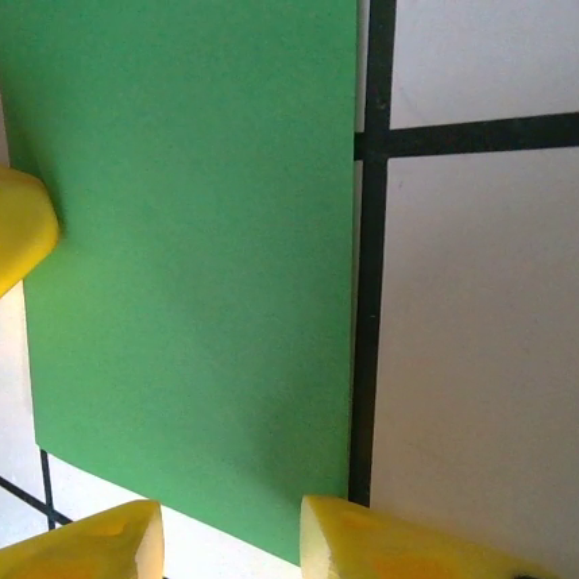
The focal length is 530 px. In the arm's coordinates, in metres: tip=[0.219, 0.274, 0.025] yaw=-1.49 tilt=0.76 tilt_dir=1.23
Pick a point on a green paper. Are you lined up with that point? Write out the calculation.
Green paper: pixel (184, 128)
Going straight down, the gripper lands at: (276, 496)
Gap right in the picture ≈ -0.018 m
Gap up in the picture ≈ 0.070 m
Picture right, in the arm's axes = (cos(yaw), sin(yaw)) = (cos(-1.49), sin(-1.49)) = (0.081, -0.997)
Picture up, in the arm's axes = (-sin(yaw), cos(yaw)) = (0.997, 0.081)
Move = gap right · picture right + gap up · picture up = -0.018 · (0.081, -0.997) + 0.070 · (0.997, 0.081) = (0.068, 0.024) m
Target = tip + move = (0.219, 0.274) + (0.068, 0.024) = (0.287, 0.298) m
Distance to move = √(0.068² + 0.024²) = 0.072 m
Lined up (within 0.02 m)? 0.072 ≥ 0.02, so no
